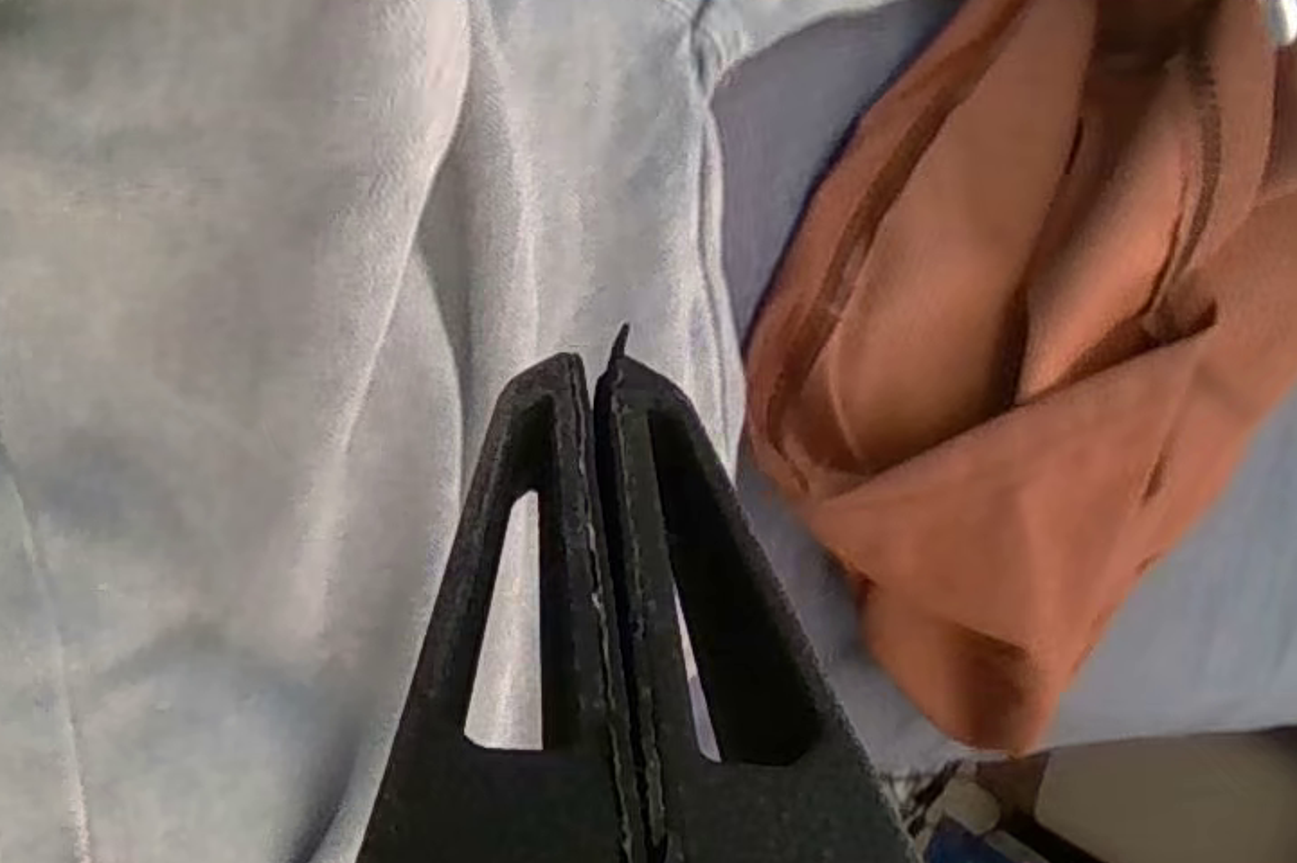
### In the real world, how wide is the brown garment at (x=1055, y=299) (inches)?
8.0 inches

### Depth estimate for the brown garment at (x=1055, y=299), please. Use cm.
36.7 centimetres

